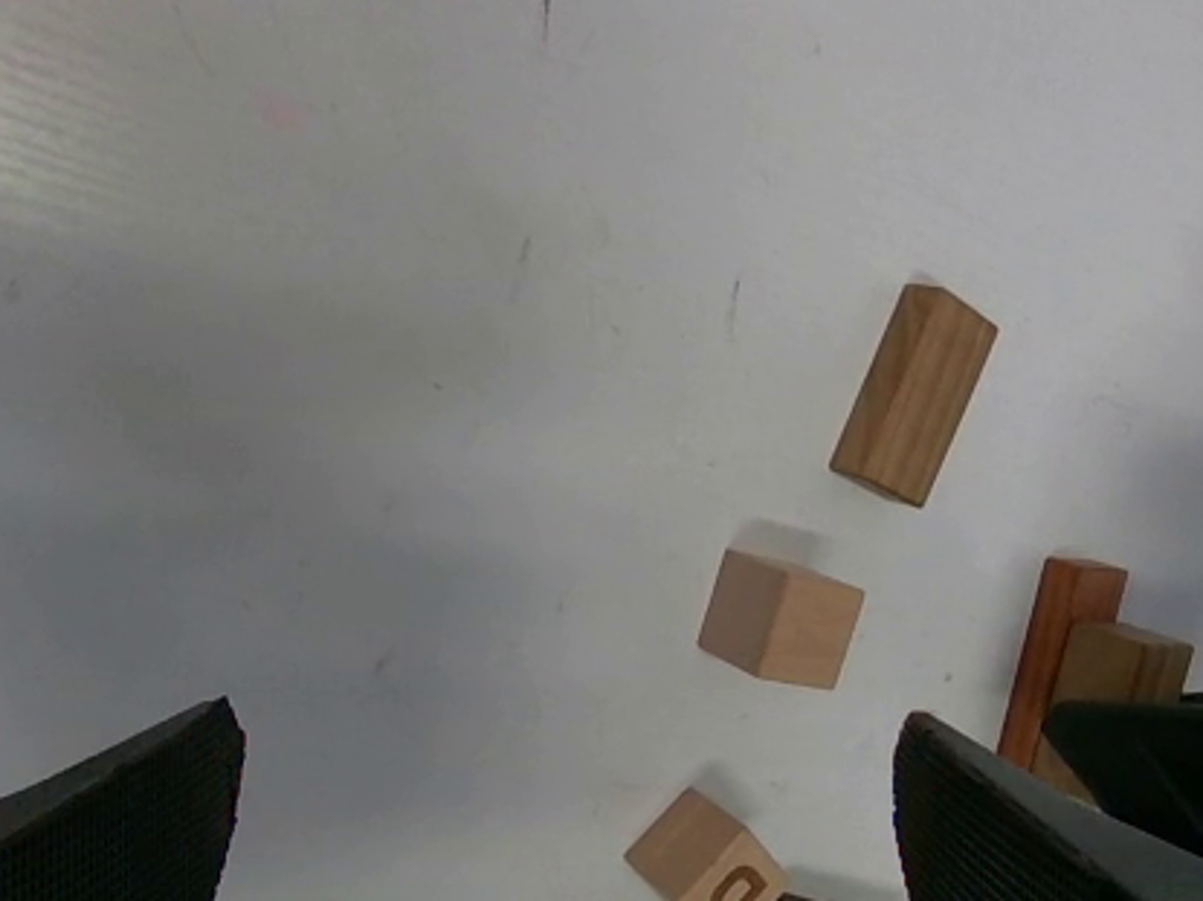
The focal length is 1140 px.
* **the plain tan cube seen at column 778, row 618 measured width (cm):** 4.1
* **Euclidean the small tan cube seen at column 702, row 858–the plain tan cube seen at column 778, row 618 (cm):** 7.3
